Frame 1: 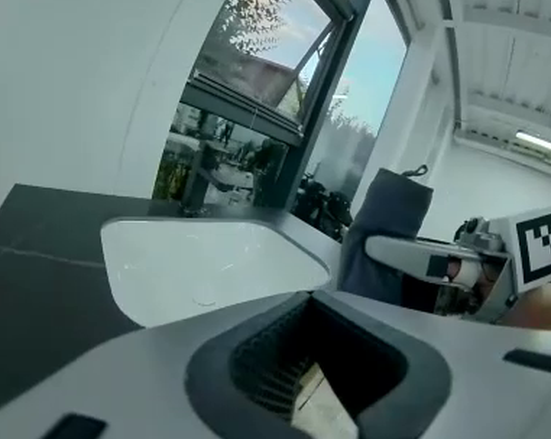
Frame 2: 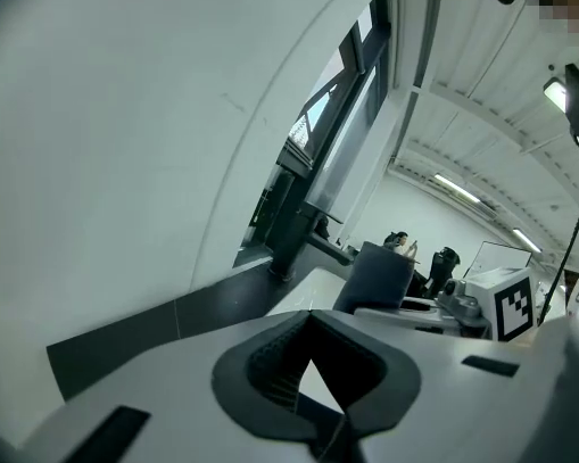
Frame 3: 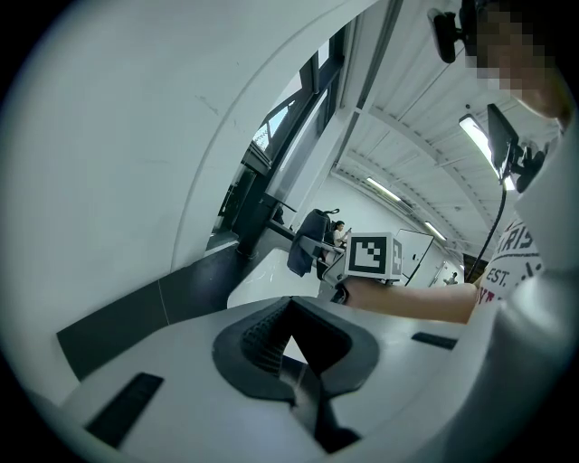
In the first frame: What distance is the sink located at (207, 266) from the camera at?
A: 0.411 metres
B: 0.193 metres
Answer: A
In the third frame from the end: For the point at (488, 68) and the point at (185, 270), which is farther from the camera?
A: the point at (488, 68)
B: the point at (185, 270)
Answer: A
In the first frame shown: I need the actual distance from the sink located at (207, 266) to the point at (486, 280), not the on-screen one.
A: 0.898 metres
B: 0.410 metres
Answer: B
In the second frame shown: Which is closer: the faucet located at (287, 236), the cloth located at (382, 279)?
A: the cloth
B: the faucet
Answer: A
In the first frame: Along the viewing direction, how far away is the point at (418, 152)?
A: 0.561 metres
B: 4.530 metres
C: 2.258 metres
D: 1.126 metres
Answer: C
